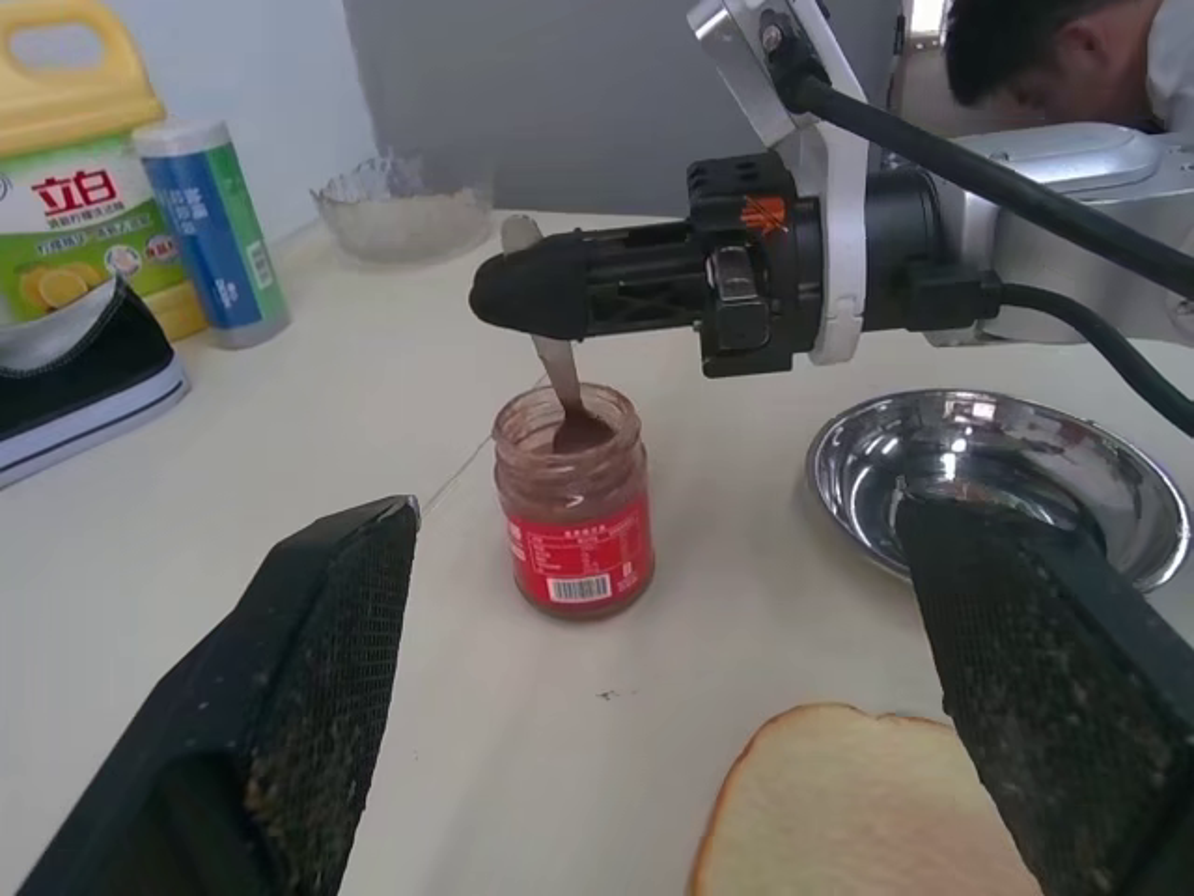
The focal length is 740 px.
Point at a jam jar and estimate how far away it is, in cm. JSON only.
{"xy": [579, 508], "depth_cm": 25.5}
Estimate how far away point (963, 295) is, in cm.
19.1
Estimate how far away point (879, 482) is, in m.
0.327
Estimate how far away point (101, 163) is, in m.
0.482
